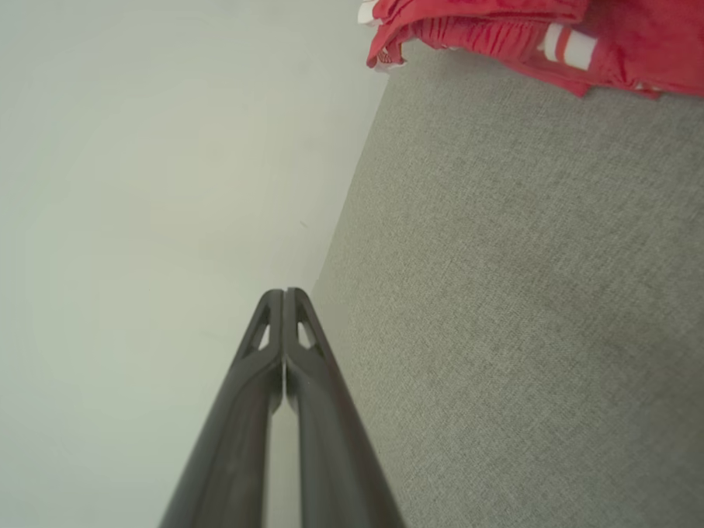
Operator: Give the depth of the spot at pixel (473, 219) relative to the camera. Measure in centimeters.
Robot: It's 24.3 centimeters away.
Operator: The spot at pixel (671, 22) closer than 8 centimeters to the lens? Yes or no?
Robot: No.
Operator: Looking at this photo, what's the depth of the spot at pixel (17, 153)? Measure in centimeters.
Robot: It's 48.5 centimeters away.
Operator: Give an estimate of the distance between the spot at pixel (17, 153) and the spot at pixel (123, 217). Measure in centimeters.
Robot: Around 16.6 centimeters.
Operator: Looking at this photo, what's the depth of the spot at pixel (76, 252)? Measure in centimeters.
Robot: It's roughly 56.4 centimeters from the lens.
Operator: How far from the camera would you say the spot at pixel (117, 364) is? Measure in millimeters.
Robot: Roughly 663 millimeters from the viewpoint.
